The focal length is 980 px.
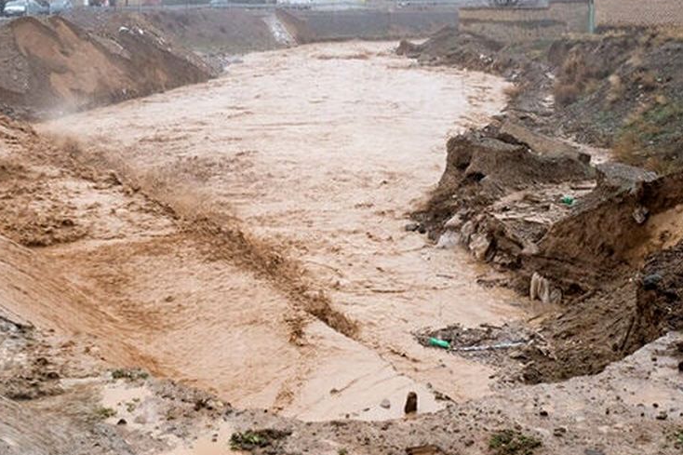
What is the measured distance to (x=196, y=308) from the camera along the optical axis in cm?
1130

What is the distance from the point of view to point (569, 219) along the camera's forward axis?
1261 centimetres

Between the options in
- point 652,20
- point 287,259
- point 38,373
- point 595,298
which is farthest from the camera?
point 652,20

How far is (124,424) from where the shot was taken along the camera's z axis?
19.9 ft

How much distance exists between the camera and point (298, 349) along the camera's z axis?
31.7ft

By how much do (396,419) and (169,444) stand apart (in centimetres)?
158

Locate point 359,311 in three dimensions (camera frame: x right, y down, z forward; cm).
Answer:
(21, 100, 1189)

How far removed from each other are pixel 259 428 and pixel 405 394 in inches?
88.6

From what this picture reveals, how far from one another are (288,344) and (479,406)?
3401 mm

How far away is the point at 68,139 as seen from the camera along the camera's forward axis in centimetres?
2291

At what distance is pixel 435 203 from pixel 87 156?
900cm

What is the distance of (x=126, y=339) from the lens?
32.0ft

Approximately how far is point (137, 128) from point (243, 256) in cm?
1265

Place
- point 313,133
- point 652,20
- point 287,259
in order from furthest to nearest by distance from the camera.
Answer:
point 652,20
point 313,133
point 287,259

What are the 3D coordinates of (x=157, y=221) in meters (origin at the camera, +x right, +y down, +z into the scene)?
(-2.80, -0.08, 14.75)

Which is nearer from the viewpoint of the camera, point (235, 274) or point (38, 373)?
point (38, 373)

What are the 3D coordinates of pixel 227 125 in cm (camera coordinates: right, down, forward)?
(-306, -275, 2607)

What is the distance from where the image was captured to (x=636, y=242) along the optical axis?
11.9 meters

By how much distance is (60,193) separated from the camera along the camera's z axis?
15.9 metres

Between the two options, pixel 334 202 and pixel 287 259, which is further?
pixel 334 202

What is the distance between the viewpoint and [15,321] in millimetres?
7730

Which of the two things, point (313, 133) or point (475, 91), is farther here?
point (475, 91)

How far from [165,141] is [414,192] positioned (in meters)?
7.62
